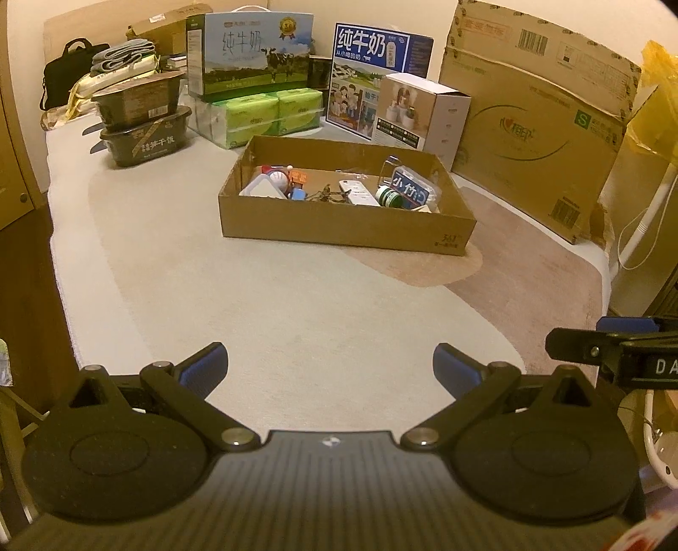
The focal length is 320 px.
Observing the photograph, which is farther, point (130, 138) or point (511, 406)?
point (130, 138)

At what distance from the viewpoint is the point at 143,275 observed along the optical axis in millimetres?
341

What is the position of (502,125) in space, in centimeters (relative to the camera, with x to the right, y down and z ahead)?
(33.8, -28.4, 51.1)

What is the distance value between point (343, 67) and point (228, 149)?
13.75 inches

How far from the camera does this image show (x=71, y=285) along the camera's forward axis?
31.3 centimetres

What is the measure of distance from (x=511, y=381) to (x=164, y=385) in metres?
0.102

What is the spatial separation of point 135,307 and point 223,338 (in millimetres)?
116

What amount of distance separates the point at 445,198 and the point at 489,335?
250mm

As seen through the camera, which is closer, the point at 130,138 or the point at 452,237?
the point at 452,237

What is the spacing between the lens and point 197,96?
582 mm

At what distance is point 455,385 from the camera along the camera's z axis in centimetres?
10.8

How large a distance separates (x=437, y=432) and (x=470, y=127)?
66.0 cm

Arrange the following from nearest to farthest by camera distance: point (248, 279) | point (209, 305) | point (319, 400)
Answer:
point (319, 400) → point (209, 305) → point (248, 279)

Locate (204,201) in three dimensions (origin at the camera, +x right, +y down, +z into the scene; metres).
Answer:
(-0.199, -0.105, 0.461)

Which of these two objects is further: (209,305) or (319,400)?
(209,305)

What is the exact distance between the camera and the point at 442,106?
1.595ft

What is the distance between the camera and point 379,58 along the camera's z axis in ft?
1.907

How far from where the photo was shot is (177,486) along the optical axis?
1.64 inches

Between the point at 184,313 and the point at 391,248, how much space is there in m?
0.274

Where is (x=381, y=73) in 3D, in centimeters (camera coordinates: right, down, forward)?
(11.1, -43.3, 59.9)

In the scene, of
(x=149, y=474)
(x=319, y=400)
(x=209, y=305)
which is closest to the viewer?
(x=149, y=474)

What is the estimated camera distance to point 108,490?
0.116 ft

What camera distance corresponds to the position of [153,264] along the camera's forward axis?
35.5 centimetres
